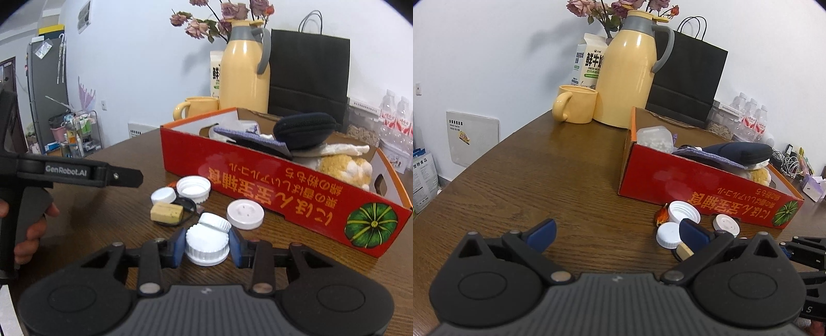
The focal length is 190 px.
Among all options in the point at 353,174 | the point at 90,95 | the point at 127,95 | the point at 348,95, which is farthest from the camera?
the point at 90,95

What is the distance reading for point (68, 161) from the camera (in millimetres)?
119

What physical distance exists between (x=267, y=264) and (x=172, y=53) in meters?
1.008

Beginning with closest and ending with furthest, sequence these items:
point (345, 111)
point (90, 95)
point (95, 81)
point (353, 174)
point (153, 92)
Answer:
point (353, 174) < point (345, 111) < point (153, 92) < point (95, 81) < point (90, 95)

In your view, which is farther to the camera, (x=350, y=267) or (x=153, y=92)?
(x=153, y=92)

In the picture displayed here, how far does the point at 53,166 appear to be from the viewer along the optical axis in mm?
112

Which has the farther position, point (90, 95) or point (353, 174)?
point (90, 95)

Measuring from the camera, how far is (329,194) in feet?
0.503

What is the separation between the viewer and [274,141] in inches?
7.70

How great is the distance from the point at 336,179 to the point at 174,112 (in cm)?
42.5

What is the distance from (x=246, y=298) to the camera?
0.051 m

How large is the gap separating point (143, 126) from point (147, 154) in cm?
88.7

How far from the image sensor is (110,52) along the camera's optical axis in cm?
102.2

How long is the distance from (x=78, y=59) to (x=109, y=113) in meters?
0.969

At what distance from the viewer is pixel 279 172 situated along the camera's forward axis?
0.177 m

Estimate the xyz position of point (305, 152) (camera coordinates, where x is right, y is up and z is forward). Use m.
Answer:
(0.123, 0.043, 0.217)

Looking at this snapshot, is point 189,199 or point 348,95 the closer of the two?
point 189,199

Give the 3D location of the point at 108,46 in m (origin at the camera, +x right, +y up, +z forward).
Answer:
(-0.742, 1.052, 1.008)

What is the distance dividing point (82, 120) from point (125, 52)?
70.0cm

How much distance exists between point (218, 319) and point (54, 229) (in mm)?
238

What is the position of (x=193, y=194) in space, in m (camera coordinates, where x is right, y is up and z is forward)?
(-0.016, -0.009, 0.218)

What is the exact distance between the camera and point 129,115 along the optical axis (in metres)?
1.182

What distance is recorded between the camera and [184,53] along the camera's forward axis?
743 mm
